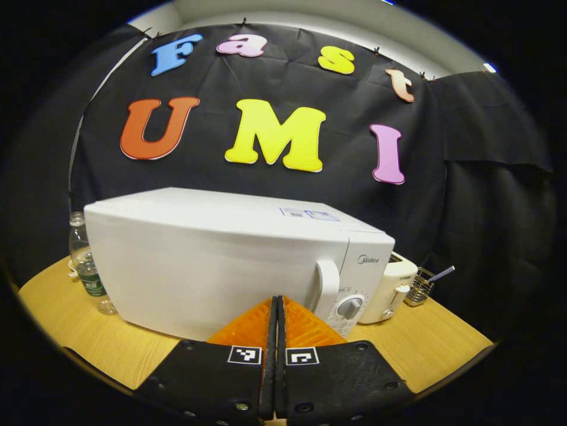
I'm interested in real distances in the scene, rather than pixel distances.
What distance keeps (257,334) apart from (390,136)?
85.0 cm

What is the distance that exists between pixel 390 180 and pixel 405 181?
0.261 ft

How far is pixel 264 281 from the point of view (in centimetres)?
17.3

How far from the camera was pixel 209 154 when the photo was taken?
57.3 centimetres

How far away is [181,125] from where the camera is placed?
1.726 ft

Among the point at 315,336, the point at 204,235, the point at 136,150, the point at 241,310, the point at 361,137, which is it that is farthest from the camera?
the point at 361,137

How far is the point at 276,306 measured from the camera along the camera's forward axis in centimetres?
12.8

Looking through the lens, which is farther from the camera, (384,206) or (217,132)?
(384,206)

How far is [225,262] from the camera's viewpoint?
0.535ft

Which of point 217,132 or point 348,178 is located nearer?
point 217,132

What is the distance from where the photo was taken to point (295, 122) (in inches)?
24.27

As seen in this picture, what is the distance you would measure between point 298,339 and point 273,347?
16 millimetres

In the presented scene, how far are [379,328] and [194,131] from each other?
82.7 centimetres

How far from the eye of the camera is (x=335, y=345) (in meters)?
0.068

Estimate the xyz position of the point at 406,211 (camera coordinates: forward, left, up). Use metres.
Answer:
(0.670, -0.511, 0.009)

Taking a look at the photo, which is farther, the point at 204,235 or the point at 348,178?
the point at 348,178

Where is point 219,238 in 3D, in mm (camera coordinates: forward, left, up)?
(157, 56, -25)

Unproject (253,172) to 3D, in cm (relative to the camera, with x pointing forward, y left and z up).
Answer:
(61.5, 10.0, 15.4)

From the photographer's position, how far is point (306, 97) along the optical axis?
2.003 ft

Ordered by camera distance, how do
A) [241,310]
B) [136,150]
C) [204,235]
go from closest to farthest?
[204,235], [241,310], [136,150]

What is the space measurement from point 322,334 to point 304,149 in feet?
2.098

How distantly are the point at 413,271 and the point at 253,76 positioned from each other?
2.835 ft

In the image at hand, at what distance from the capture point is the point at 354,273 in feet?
0.621
